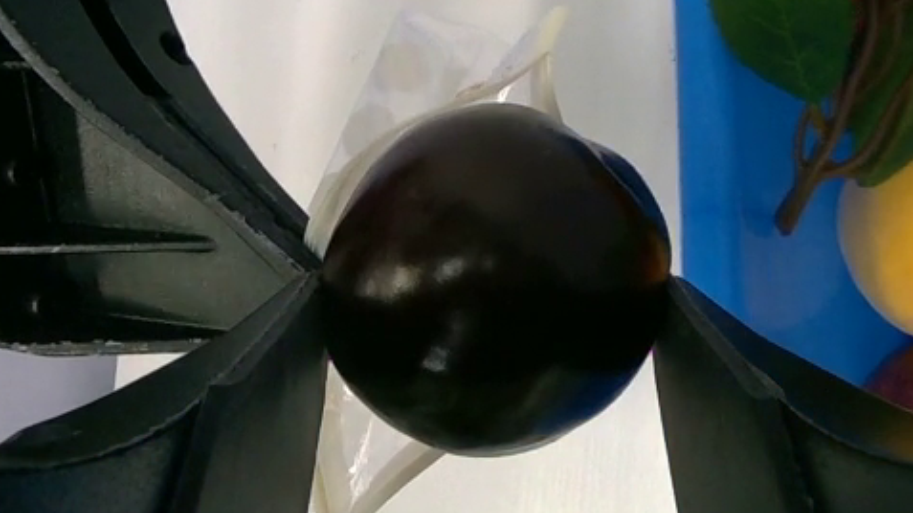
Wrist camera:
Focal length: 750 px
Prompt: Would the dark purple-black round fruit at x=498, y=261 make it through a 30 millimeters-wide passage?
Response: No

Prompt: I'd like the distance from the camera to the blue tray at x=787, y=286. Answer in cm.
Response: The depth is 22.9 centimeters.

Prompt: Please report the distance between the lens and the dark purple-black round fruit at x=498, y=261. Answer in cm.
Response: Depth: 11.9 centimeters.

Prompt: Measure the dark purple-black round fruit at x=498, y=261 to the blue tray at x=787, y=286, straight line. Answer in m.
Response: Straight line: 0.142 meters.

